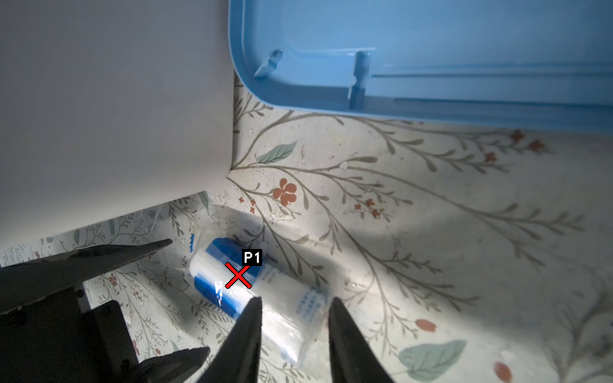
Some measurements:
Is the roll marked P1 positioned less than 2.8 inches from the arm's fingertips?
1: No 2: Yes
2
